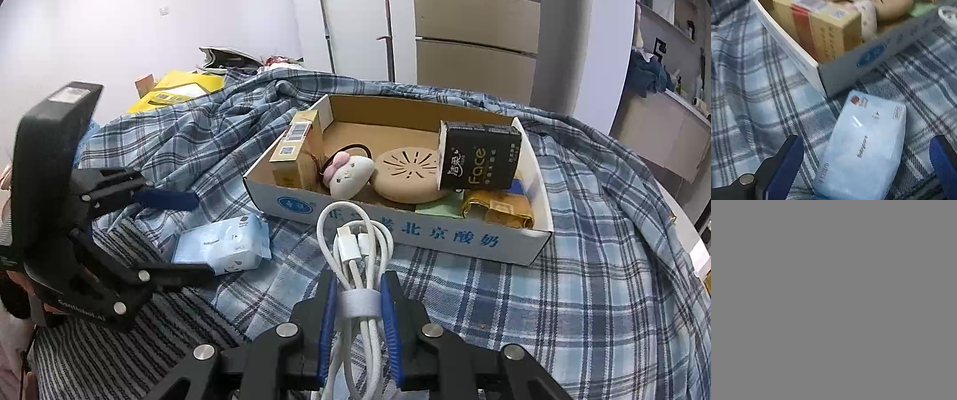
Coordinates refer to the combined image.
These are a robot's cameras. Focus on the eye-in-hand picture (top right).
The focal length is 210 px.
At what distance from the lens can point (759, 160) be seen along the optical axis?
13.4 centimetres

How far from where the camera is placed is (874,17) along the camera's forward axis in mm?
188

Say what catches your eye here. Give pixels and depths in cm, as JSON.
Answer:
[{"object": "blue wipes pack", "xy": [864, 152], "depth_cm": 11.7}]

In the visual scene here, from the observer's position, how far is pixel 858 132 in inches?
4.89

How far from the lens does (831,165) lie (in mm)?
118

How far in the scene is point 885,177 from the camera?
0.106 metres

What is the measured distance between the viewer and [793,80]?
0.633 feet

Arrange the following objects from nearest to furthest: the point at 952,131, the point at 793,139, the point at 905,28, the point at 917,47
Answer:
the point at 793,139 < the point at 952,131 < the point at 905,28 < the point at 917,47

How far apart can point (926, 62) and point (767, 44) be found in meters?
0.178

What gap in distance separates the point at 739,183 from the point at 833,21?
11.6 cm

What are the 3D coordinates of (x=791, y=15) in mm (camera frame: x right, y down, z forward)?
(-39, -72, 167)

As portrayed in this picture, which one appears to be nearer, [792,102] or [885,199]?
[885,199]

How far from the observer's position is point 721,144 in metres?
0.163

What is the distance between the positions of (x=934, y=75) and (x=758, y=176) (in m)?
0.160

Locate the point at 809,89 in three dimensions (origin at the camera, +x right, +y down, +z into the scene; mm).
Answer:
(-22, -9, 184)

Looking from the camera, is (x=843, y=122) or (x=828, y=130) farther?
(x=828, y=130)

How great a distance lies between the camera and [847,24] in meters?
0.136

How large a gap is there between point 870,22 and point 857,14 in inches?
2.00
